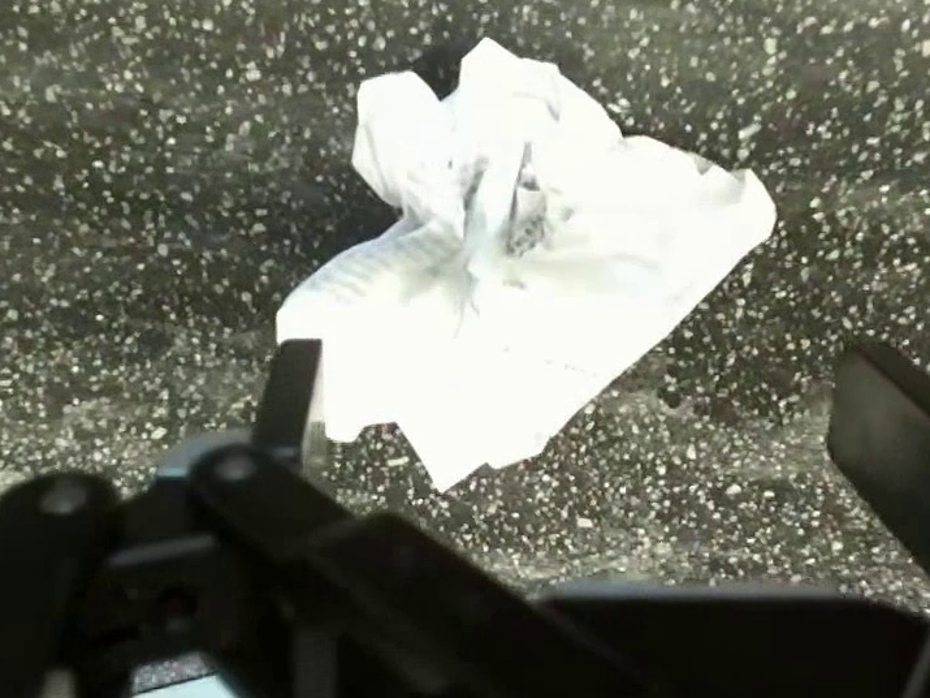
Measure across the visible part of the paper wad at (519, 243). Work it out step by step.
Actual span ≈ 9.5 cm
Opposite edges: (411, 448), (595, 102)
Span in pixels = √((595 - 411)² + (448 - 102)²) = 392 px
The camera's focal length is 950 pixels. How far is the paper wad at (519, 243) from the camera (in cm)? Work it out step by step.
Depth = focal length × actual span / span in pixels = 950 × 9.5 / 392 = 23.0 cm
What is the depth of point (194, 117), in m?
0.240
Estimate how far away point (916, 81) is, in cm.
23.0
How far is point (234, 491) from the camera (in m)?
0.110
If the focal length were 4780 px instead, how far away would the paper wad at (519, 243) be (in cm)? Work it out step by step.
Depth = focal length × actual span / span in pixels = 4780 × 9.5 / 392 = 115.8 cm
